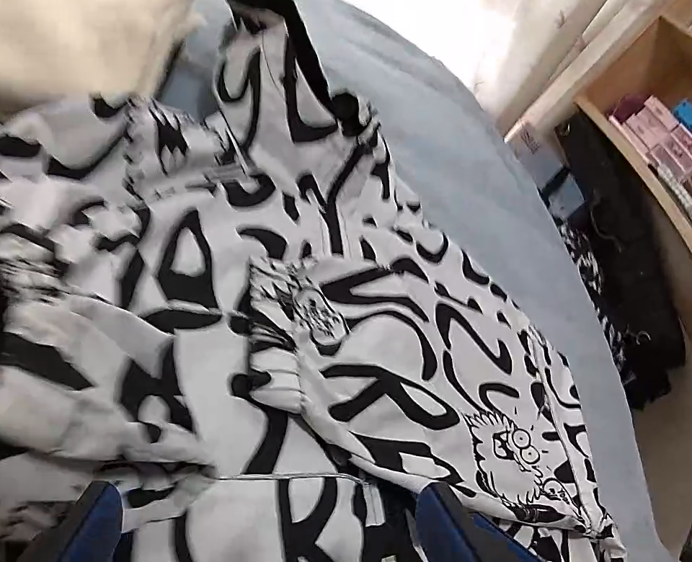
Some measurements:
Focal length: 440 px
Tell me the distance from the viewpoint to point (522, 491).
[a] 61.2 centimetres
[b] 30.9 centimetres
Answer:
b
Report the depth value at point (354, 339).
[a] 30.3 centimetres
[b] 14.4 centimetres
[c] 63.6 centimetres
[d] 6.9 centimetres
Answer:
a
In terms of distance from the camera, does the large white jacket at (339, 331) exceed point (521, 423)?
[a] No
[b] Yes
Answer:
a
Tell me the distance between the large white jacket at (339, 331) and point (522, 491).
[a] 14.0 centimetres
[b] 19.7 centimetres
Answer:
b
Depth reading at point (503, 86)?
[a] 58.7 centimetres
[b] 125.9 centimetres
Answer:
b
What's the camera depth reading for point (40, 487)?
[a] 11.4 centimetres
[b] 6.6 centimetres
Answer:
a
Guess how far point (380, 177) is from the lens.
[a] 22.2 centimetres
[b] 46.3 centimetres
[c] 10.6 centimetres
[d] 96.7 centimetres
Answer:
b
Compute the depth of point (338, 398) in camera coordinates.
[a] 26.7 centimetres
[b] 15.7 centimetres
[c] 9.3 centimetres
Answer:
a
